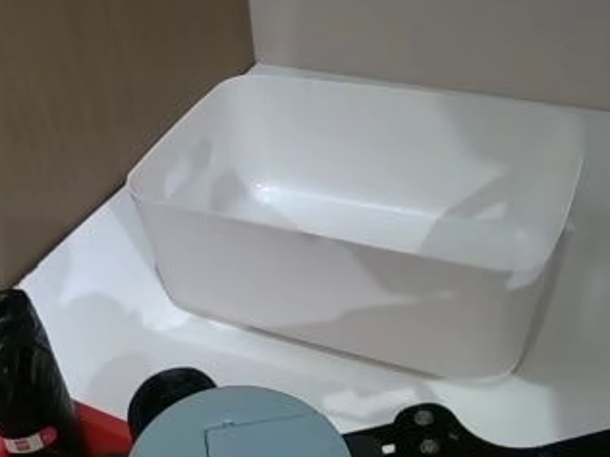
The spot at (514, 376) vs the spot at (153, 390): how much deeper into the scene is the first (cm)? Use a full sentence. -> From the camera, the spot at (514, 376) is more distant than the spot at (153, 390) by 21.4 cm.
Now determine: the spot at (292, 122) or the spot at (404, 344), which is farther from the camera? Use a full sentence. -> Between the spot at (292, 122) and the spot at (404, 344), the one lying at greater depth is the spot at (292, 122).
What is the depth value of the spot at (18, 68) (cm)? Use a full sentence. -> The z-distance from the camera to the spot at (18, 68) is 57.7 cm.
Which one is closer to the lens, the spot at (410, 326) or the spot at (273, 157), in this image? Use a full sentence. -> Comparing the spot at (410, 326) and the spot at (273, 157), the smaller distance from the camera belongs to the spot at (410, 326).
